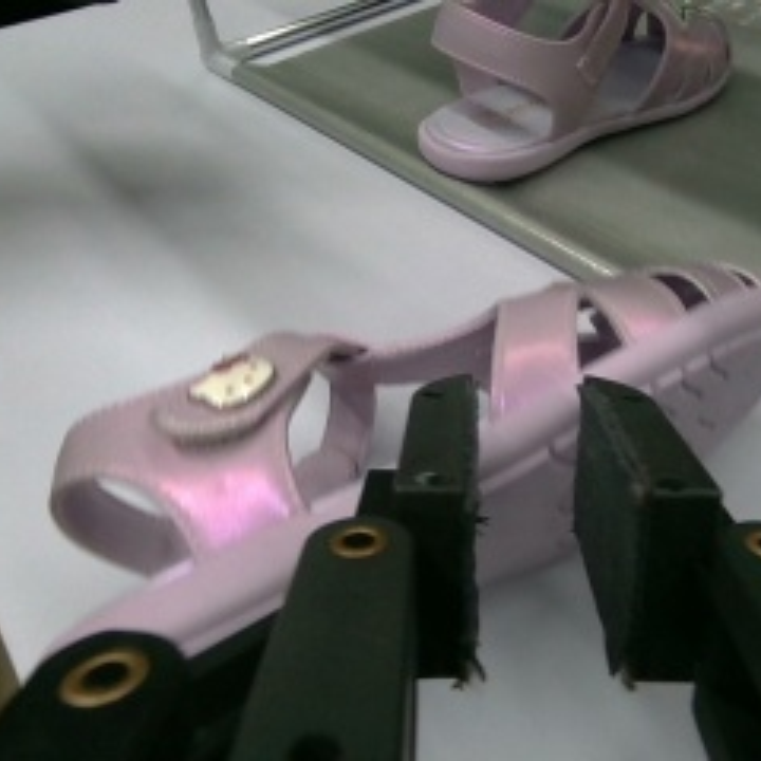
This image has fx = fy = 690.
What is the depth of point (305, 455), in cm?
20.7
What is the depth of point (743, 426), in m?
0.203
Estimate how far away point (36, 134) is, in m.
0.359
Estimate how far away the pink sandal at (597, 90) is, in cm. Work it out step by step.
Physical size ≈ 12.4 cm
Endpoints: (461, 90), (718, 90)
Size in the image = 718 − 461 = 257 px
Distance from the camera = focal length × physical size ÷ size in the image = 690 × 12.4 ÷ 257 = 33.3 cm
